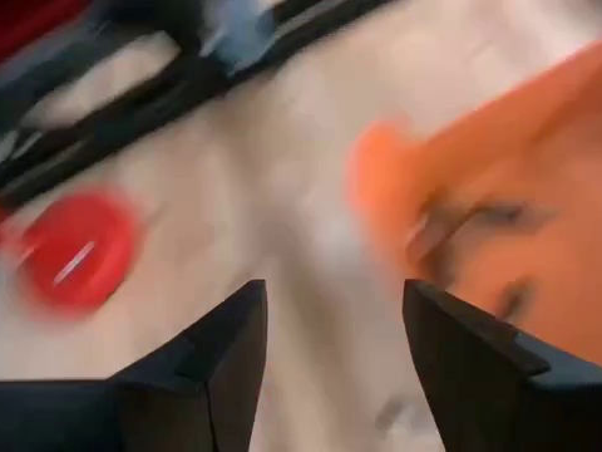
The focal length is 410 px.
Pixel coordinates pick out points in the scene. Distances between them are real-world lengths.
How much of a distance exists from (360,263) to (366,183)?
4.35 inches

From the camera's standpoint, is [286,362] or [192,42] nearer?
[286,362]

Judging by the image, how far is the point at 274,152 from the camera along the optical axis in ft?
1.36

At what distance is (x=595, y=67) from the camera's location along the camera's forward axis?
26.4cm

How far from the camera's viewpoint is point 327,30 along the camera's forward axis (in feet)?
1.47

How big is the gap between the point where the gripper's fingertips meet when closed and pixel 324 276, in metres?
0.23

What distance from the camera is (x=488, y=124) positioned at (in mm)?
277

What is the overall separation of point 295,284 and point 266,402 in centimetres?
9.7

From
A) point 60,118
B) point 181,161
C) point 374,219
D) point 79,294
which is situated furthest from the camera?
point 60,118

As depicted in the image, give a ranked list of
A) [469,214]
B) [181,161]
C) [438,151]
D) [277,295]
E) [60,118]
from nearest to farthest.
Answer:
1. [438,151]
2. [469,214]
3. [277,295]
4. [181,161]
5. [60,118]

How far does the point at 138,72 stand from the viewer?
0.55m

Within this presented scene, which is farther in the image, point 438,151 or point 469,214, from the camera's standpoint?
point 469,214

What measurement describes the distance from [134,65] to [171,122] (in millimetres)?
138

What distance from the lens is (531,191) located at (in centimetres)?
30.6

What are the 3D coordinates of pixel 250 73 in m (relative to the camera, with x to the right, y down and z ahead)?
(-0.058, -0.174, 0.463)

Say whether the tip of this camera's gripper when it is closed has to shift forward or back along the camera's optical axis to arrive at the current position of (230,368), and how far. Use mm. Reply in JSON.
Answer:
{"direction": "back", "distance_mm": 40}

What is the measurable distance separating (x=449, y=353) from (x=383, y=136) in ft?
0.62

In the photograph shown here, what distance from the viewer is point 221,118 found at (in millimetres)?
462

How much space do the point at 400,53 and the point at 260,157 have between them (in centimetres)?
17.6

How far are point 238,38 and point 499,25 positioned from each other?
0.27m

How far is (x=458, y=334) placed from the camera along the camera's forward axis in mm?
75

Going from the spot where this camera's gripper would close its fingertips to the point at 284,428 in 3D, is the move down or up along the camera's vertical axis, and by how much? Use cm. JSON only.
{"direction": "down", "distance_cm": 13.5}

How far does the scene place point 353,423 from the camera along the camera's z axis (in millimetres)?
291

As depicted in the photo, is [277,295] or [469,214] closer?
[469,214]

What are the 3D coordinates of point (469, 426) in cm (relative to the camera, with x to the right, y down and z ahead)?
(3.0, 3.6, 7.2)

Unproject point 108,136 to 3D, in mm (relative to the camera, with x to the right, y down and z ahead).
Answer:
(-230, -107, 485)

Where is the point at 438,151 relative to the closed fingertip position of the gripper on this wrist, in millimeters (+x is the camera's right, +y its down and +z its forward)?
(85, -71, 174)
